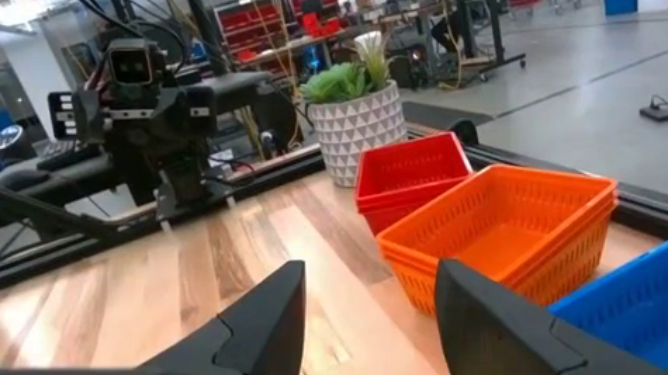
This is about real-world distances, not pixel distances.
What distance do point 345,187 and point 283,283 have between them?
0.623 metres

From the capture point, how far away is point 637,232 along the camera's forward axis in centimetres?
40.7

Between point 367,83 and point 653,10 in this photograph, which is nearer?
point 367,83

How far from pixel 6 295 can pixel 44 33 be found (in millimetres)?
4271

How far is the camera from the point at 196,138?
0.585 meters

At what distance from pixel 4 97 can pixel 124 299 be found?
4356 millimetres

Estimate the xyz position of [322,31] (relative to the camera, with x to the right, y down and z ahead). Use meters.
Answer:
(-0.106, -1.411, 4.123)

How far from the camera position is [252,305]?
0.078 metres

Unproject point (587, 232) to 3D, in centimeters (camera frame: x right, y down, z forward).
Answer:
(19.1, 3.4, 34.2)

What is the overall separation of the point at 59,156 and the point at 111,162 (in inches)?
7.10

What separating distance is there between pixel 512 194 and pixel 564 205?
5.2 centimetres

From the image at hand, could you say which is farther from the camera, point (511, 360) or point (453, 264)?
point (453, 264)

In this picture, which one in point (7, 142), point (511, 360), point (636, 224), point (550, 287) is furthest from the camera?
point (7, 142)

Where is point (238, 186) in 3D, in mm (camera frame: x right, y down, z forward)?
(-165, -2, 771)

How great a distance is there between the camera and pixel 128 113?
0.550m

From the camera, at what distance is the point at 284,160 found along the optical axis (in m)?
0.822

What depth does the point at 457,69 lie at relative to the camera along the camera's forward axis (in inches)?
166.45

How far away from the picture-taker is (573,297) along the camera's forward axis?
0.859ft

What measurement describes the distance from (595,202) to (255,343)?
339 mm

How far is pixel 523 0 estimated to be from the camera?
4.883 m

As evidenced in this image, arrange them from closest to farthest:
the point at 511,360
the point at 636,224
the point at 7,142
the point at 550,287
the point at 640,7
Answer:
the point at 511,360 < the point at 550,287 < the point at 636,224 < the point at 7,142 < the point at 640,7

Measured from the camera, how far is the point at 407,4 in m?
4.310

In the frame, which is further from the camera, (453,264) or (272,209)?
(272,209)
